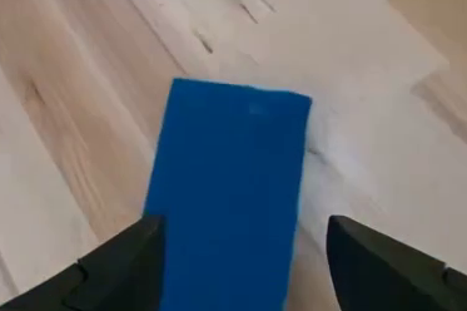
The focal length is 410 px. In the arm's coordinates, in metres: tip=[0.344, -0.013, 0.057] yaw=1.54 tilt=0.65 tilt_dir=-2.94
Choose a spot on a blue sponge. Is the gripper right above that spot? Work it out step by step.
Blue sponge: pixel (224, 188)
Where the gripper would land: (259, 244)
Error right in the picture: about -0.013 m
Error up in the picture: about 0.022 m
Picture right, in the arm's axes = (cos(yaw), sin(yaw)) = (cos(1.54), sin(1.54)) = (0.031, 1.000)
Picture up, in the arm's axes = (-sin(yaw), cos(yaw)) = (-1.000, 0.031)
Move = error right * picture right + error up * picture up = -0.013 * (0.031, 1.000) + 0.022 * (-1.000, 0.031) = (-0.022, -0.012) m
New position = tip + move = (0.344, -0.013) + (-0.022, -0.012) = (0.322, -0.025) m
Length of the move = sqrt((-0.022)^2 + (-0.012)^2) = 0.025 m
Lined up (within 0.02 m)? 0.025 >= 0.02, so no
